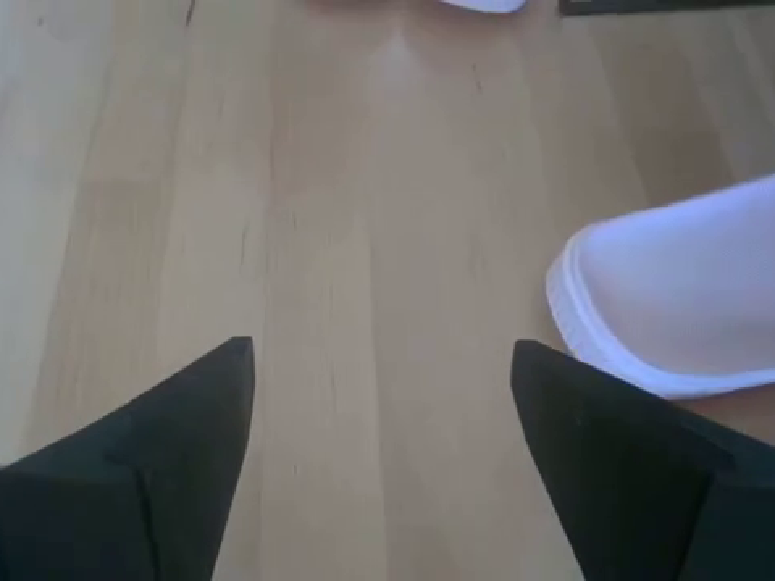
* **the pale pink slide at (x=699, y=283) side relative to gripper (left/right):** right
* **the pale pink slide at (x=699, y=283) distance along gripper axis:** 4.3 inches
